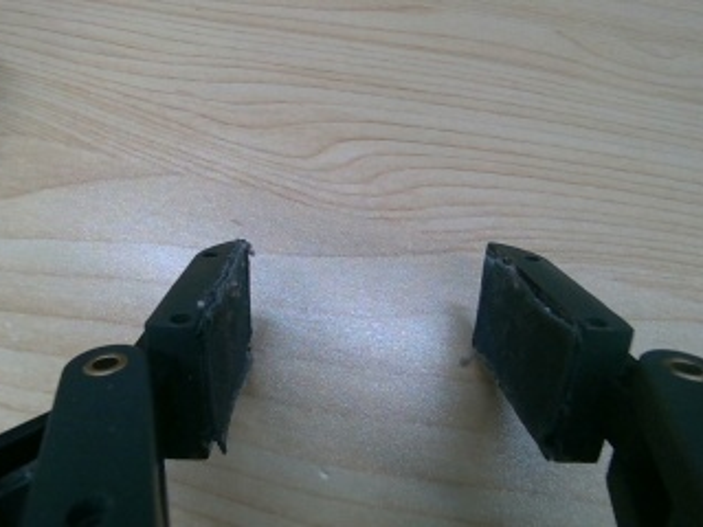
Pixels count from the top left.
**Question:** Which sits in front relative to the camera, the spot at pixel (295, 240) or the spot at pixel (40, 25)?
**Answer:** It looks like the spot at pixel (295, 240) is nearer.

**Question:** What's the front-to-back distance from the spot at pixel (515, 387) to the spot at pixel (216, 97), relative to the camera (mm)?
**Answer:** It's 60 mm deeper.

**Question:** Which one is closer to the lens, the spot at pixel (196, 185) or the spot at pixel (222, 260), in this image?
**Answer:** The spot at pixel (222, 260) is in front.

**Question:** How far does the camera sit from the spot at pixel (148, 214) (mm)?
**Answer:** The depth is 121 mm.

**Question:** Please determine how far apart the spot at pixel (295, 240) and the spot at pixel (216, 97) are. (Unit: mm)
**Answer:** Somewhere around 57 mm.

